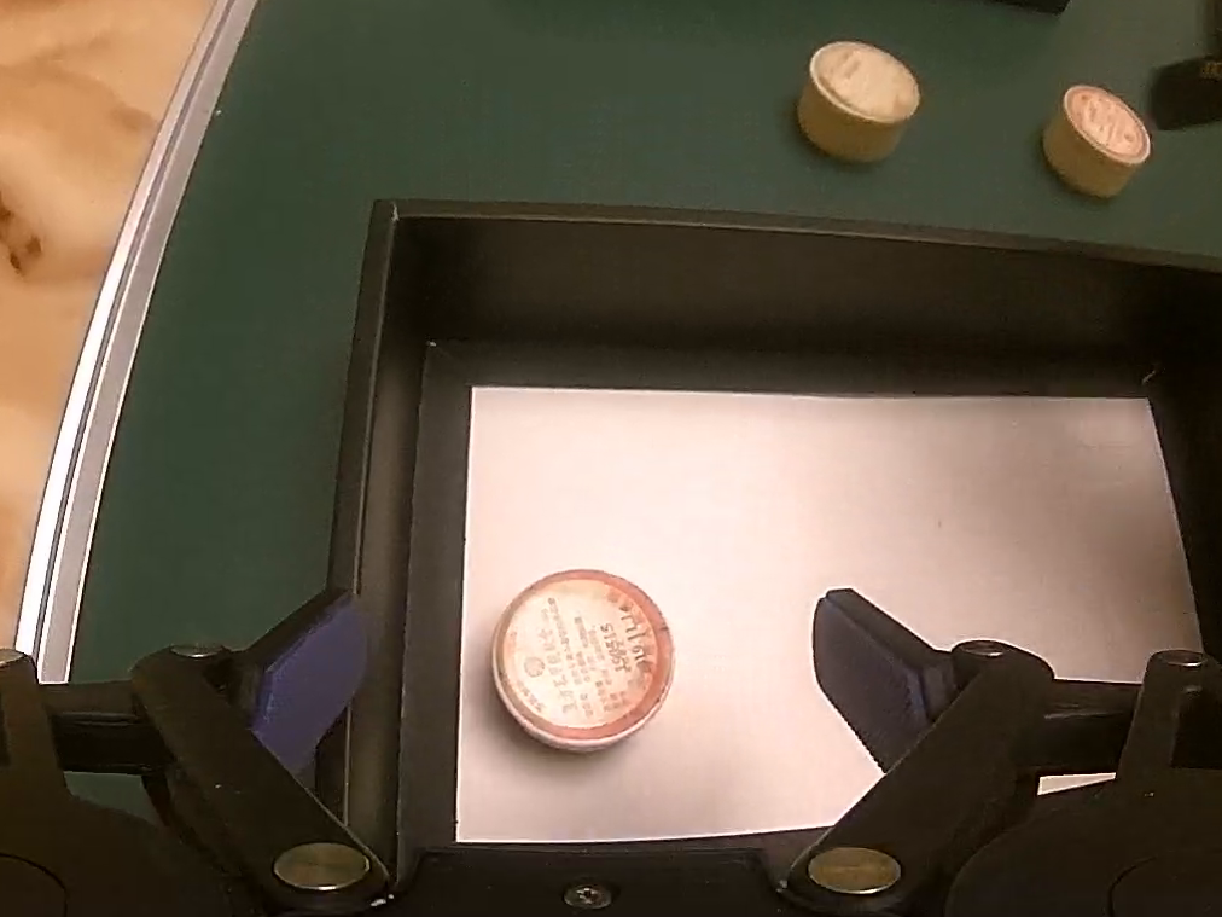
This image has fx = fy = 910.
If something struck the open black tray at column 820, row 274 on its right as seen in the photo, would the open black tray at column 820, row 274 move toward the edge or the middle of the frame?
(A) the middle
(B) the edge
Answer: A
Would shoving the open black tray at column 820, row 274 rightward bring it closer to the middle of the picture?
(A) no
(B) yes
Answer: A
